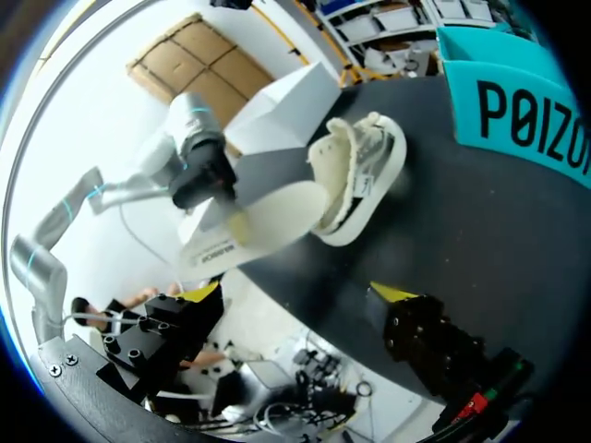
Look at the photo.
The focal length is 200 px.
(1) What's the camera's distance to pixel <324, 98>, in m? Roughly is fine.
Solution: Depth: 0.53 metres.
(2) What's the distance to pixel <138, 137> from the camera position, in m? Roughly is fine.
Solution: 1.03 metres or so.
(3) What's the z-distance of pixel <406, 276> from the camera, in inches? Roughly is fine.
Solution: About 8 inches.
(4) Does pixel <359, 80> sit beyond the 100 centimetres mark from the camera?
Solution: yes
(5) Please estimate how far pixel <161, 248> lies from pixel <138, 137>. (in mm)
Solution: Around 926 millimetres, point to point.
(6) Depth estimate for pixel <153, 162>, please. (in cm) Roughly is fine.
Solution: I'd say 32 centimetres.
